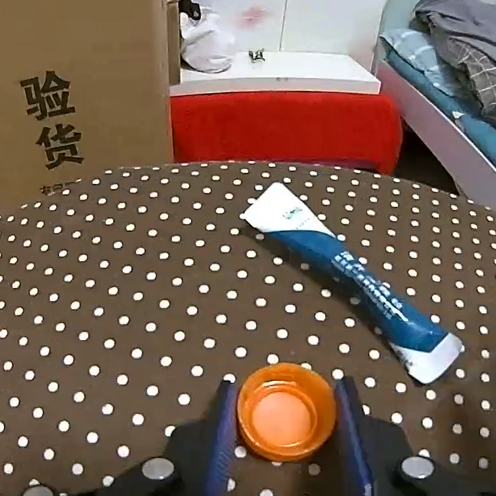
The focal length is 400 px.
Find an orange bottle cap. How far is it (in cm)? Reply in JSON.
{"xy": [285, 404], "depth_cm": 12.0}
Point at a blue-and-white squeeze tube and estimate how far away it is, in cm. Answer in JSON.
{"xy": [427, 351], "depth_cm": 13.9}
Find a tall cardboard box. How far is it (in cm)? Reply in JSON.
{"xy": [56, 50], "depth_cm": 55.1}
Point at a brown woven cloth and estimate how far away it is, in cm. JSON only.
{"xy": [45, 348], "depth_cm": 13.3}
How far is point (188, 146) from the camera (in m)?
1.151
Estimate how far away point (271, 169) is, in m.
0.214
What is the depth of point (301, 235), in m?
0.161
